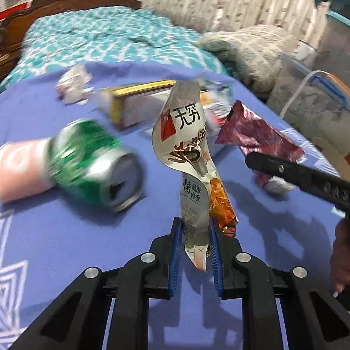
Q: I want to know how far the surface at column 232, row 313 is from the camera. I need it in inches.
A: 5.0 in.
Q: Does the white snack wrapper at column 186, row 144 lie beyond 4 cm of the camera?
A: Yes.
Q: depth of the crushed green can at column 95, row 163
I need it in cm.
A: 14.3 cm.
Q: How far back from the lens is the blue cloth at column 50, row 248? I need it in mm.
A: 132 mm.
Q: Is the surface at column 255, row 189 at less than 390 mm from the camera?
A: Yes.
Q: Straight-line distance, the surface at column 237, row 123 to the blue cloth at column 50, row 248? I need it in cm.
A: 21.5 cm.
